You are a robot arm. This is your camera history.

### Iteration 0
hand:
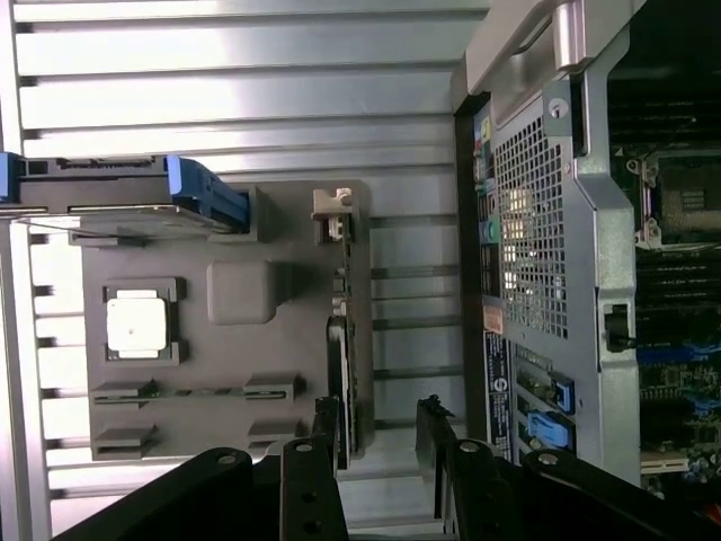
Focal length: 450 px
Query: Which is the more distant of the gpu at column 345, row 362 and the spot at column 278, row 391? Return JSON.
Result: {"value": "spot at column 278, row 391"}
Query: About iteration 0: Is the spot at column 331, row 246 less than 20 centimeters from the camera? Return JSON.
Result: {"value": false}

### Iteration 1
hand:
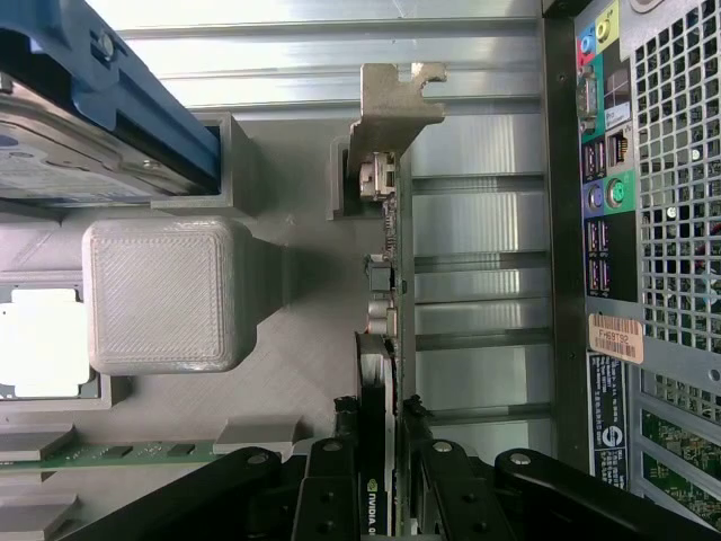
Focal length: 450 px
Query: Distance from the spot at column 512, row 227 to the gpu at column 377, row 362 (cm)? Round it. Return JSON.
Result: {"value_cm": 12}
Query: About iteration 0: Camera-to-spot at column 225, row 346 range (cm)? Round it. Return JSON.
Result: {"value_cm": 34}

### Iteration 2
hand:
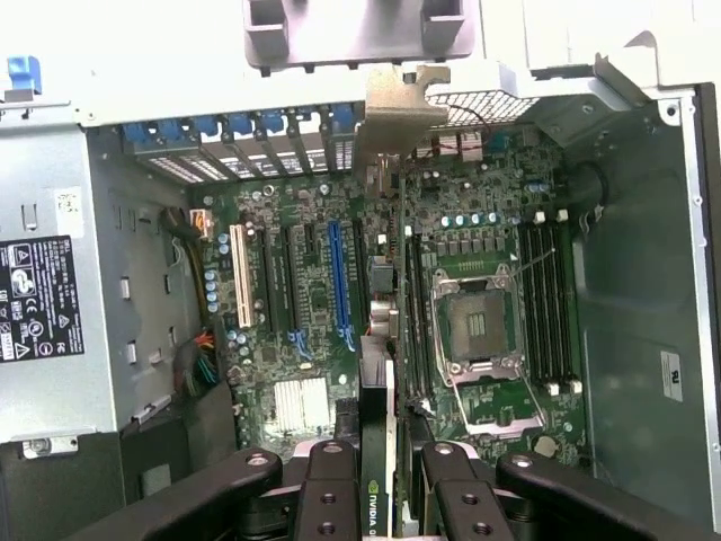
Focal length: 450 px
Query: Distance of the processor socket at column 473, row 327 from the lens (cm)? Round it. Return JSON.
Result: {"value_cm": 39}

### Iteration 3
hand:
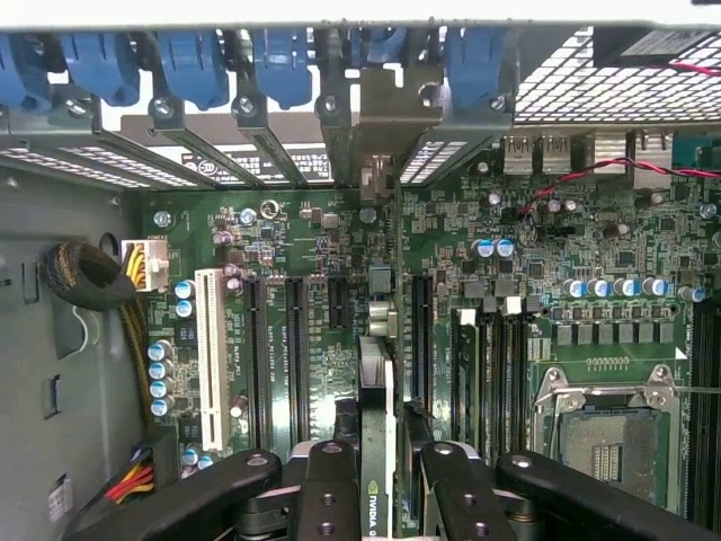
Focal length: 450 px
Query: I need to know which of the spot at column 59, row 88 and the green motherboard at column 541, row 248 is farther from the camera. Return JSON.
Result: {"value": "green motherboard at column 541, row 248"}
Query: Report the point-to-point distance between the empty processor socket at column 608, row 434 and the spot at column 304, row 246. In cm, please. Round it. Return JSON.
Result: {"value_cm": 18}
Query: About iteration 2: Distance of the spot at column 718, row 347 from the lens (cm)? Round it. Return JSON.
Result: {"value_cm": 24}
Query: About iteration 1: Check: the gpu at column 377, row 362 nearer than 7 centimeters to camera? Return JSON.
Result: {"value": false}
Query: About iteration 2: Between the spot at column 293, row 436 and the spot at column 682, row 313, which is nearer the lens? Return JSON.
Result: {"value": "spot at column 682, row 313"}
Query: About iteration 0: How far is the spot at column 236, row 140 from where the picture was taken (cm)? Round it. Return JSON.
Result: {"value_cm": 34}
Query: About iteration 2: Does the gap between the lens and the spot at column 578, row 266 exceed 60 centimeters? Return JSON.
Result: {"value": false}
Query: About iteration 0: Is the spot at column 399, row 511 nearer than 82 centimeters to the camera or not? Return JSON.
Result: {"value": true}
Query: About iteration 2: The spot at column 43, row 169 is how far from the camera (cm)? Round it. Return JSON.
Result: {"value_cm": 23}
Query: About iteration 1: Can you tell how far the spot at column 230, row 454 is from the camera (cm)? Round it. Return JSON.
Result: {"value_cm": 10}
